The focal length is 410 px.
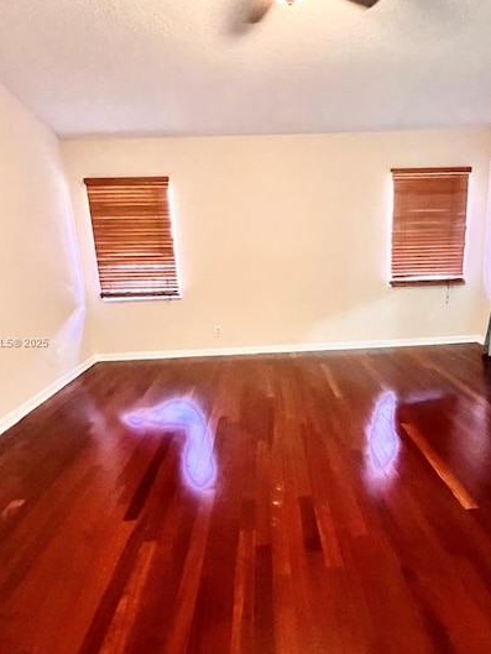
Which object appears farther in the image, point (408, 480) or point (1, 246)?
point (1, 246)

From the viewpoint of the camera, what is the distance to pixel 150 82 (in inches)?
142

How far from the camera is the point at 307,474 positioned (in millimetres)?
2325

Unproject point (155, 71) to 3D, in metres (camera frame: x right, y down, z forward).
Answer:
(-0.69, -2.03, 3.47)

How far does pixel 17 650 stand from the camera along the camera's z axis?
4.75 ft

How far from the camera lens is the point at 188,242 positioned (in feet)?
15.7

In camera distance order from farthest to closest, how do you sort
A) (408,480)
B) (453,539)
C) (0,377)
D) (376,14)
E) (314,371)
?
1. (314,371)
2. (0,377)
3. (376,14)
4. (408,480)
5. (453,539)

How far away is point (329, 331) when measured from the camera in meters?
4.92

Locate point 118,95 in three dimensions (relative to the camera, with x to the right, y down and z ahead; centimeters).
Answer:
(-108, -200, 381)

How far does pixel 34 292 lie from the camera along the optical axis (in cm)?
387

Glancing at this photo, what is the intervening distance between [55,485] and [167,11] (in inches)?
120

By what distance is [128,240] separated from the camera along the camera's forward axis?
4.83 metres

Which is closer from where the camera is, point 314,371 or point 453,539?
point 453,539

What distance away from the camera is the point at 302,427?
9.61 ft

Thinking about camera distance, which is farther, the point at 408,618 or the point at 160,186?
the point at 160,186

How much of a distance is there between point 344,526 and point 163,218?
3.82m

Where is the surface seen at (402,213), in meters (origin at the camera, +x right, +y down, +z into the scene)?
(1.82, -1.29, 4.63)

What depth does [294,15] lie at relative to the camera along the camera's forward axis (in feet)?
9.30

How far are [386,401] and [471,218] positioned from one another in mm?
2743

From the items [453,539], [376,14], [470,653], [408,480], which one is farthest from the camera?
[376,14]

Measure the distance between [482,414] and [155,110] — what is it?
3.89m

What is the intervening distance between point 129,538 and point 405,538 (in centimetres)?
126

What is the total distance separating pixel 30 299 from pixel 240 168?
8.24 ft
